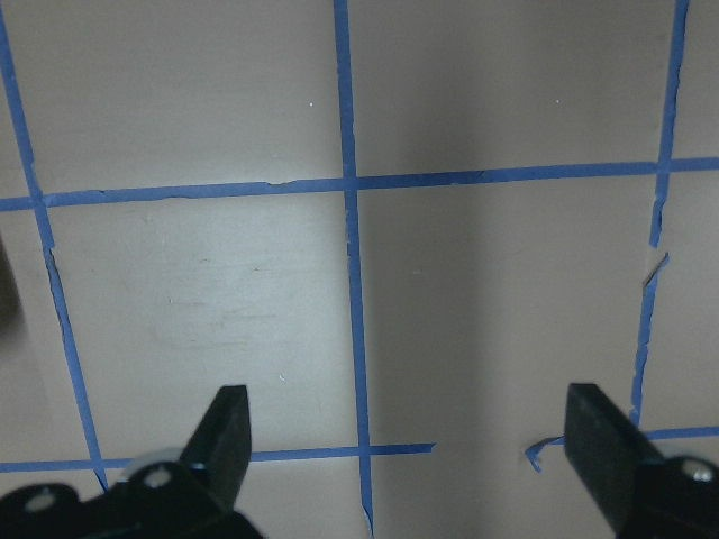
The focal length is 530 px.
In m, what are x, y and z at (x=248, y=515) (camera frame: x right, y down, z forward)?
(-0.112, 0.232, 0.490)

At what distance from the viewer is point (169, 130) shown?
1.270ft

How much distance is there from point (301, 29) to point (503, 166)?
17.7cm

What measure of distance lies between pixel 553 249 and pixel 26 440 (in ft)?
1.580

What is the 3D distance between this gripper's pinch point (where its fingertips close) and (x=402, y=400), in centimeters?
30.7

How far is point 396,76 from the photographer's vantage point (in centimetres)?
37.8

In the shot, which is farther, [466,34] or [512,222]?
[512,222]

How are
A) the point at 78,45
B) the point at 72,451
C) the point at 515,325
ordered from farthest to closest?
the point at 72,451, the point at 515,325, the point at 78,45

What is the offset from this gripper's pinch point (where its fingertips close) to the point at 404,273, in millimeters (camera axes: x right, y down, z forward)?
(18, -34, 263)

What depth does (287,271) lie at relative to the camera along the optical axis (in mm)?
420

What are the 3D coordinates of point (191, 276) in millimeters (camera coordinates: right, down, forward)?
(-142, 7, 421)

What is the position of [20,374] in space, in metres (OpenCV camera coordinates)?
(-0.295, 0.091, 0.444)

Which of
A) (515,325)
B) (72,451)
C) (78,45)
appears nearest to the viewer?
(78,45)

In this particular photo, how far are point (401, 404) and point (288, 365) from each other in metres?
0.104

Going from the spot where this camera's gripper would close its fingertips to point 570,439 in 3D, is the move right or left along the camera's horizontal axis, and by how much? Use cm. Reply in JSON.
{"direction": "right", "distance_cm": 4.3}

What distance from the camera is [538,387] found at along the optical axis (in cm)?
45.3

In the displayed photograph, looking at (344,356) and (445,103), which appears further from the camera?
(344,356)

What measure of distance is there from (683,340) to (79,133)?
50.8 cm

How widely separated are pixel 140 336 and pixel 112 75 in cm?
20.3

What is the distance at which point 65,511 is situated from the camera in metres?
0.091

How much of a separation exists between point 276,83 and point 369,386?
25.5 cm

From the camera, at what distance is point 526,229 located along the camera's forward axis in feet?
1.351

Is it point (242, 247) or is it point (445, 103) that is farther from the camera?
point (242, 247)

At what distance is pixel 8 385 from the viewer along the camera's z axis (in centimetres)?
44.6

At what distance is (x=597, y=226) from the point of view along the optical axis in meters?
0.411

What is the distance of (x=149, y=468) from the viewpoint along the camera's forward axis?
3.93 inches

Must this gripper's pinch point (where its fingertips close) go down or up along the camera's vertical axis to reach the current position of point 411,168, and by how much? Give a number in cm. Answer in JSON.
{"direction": "up", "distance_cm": 11.3}
